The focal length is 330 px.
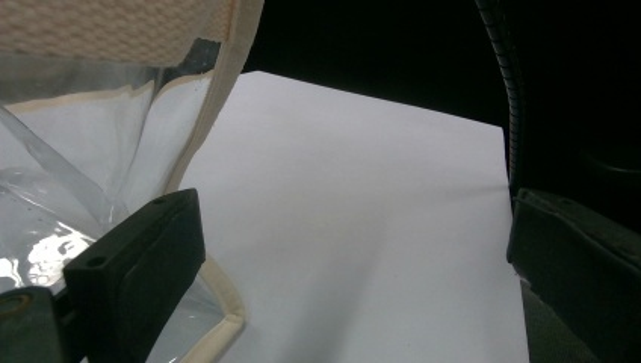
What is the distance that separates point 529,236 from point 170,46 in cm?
9.8

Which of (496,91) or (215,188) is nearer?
(215,188)

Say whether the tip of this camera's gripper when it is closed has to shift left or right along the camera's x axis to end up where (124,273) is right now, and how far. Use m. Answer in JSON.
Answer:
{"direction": "left", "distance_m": 0.045}

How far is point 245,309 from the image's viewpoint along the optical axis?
17.5 cm

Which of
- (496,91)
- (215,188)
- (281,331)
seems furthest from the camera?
(496,91)

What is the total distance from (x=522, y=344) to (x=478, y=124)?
1.499ft

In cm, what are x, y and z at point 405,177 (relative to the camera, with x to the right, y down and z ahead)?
(8.9, -0.4, 34.4)

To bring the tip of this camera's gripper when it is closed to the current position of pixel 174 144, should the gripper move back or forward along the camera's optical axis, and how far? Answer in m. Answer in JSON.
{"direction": "forward", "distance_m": 0.028}

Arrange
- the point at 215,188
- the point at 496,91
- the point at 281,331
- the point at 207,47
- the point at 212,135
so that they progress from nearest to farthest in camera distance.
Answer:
the point at 207,47 < the point at 281,331 < the point at 215,188 < the point at 212,135 < the point at 496,91

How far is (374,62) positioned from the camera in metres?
0.614

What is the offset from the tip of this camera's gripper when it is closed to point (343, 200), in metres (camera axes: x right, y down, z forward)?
(0.010, 0.009, 0.173)

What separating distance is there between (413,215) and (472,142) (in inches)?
9.96

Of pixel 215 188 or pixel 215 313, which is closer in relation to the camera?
pixel 215 313

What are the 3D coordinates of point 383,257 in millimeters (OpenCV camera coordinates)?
(43, 53, 227)

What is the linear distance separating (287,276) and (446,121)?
0.455 metres

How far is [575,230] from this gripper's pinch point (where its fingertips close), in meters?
0.063

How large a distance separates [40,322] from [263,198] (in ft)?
0.729

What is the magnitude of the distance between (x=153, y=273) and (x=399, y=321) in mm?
152

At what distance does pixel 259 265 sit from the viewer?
0.205 metres

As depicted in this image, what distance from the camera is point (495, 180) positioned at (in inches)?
14.52

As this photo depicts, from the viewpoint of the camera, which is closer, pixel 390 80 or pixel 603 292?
pixel 603 292

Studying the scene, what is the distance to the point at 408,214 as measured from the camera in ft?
0.925

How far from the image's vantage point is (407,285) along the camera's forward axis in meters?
0.207

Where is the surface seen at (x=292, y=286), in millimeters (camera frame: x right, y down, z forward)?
(-17, 62, 193)

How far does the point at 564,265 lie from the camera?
75 millimetres

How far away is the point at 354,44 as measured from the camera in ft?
2.023

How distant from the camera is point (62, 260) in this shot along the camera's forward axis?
18.4cm
